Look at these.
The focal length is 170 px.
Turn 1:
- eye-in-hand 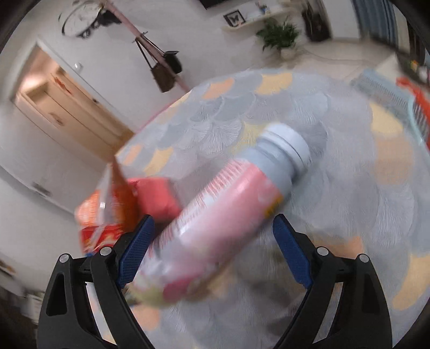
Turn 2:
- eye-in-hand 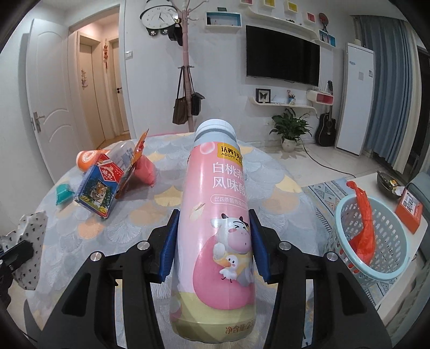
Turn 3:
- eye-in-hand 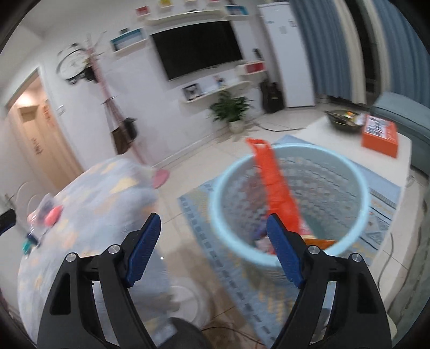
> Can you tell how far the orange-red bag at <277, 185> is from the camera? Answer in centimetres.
Around 27.8 centimetres.
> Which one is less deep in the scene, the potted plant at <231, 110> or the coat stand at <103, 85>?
The coat stand.
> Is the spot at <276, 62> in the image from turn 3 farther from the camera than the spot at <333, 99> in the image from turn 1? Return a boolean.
True
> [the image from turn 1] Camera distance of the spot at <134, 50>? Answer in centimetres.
Around 100.6 centimetres.
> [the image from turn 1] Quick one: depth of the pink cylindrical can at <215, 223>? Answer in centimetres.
Around 9.1 centimetres.
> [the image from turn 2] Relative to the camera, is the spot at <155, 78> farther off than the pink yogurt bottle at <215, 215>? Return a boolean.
True
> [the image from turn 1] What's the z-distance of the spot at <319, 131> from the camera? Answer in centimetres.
Around 12.5 centimetres.
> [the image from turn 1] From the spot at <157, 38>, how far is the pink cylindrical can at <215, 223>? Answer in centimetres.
Around 163.7 centimetres.
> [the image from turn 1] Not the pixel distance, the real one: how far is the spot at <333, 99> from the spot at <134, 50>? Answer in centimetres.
Around 157.4 centimetres.
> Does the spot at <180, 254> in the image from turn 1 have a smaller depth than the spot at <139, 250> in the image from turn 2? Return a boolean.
False
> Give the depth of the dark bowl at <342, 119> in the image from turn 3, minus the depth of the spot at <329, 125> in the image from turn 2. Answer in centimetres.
-129.7 centimetres.
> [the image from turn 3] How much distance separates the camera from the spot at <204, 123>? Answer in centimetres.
Around 197.7 centimetres.
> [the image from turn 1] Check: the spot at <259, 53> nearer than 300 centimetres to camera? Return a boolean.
True
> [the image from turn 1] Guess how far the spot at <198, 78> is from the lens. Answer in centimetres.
Around 144.4 centimetres.
